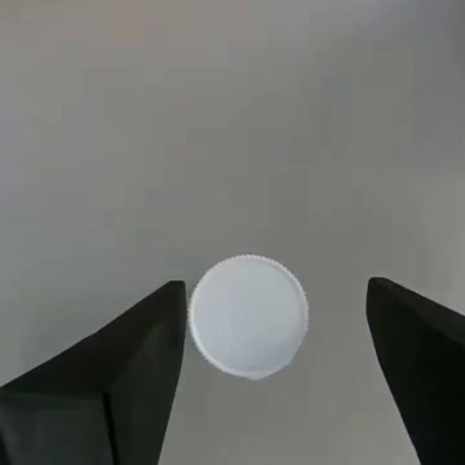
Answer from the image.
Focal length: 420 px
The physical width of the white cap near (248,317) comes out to 2.3 cm.
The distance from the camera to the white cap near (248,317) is 8.1 cm.
